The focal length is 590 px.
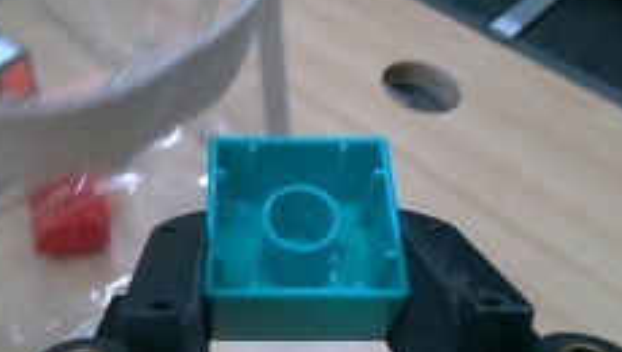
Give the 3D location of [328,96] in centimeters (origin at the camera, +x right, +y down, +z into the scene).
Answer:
(0.9, -4.7, 35.6)

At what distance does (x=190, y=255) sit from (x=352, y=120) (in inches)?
10.61

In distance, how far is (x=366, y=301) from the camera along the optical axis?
87 millimetres

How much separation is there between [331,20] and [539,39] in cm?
149.8

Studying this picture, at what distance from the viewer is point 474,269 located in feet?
0.263

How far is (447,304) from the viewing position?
0.247ft

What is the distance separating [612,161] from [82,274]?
1.005ft

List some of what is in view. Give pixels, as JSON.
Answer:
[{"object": "teal brick", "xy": [304, 239]}]

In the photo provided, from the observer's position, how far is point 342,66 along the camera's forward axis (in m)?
0.378

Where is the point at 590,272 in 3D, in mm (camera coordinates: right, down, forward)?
(138, 48, 304)

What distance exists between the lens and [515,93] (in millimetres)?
396

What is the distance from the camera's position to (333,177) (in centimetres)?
10.1

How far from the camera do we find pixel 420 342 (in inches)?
3.27

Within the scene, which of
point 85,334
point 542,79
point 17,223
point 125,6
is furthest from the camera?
point 542,79

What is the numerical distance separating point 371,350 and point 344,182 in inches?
6.44

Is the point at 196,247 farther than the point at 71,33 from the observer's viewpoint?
No

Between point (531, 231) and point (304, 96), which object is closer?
point (531, 231)

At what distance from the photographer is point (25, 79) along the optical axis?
0.247 m
